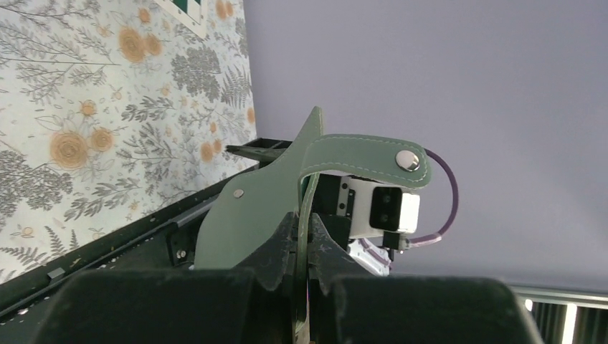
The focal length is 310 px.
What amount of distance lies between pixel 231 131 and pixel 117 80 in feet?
0.966

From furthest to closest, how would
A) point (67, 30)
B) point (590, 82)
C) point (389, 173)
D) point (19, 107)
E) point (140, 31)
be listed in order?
point (590, 82) > point (140, 31) > point (67, 30) > point (19, 107) > point (389, 173)

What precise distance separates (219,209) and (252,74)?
2.160 feet

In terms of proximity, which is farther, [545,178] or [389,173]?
[545,178]

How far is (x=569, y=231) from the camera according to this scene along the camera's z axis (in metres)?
0.683

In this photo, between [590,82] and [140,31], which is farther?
[590,82]

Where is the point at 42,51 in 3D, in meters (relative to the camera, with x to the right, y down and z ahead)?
(-0.266, -0.125, 0.308)

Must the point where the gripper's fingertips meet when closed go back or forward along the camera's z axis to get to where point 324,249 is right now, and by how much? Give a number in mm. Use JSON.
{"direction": "back", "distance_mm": 58}

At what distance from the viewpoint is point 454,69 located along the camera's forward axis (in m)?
0.671

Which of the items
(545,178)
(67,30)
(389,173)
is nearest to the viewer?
(389,173)

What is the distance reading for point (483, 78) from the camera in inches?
25.97

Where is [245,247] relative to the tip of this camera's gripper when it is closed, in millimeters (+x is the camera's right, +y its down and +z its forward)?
(-33, 24, 34)

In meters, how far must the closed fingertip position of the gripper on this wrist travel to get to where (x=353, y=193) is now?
0.167

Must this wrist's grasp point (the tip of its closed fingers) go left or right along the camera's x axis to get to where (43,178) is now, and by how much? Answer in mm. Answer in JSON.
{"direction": "left", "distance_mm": 263}

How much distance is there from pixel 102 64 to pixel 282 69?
464 millimetres

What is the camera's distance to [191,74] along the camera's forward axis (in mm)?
538

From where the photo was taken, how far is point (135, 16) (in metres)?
0.420

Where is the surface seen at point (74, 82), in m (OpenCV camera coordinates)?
(-0.257, -0.103, 0.340)

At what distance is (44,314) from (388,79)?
711mm

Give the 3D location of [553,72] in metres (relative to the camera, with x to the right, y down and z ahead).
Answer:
(0.505, -0.211, 0.621)

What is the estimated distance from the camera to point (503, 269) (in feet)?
2.446

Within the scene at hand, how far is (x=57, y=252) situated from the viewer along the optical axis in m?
0.320

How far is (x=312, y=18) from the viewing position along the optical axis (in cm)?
72.7

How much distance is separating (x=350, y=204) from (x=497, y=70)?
1.829 ft

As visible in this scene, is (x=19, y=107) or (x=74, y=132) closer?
(x=19, y=107)

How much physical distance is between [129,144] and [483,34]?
0.700 m

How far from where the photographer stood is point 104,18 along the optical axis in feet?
1.232
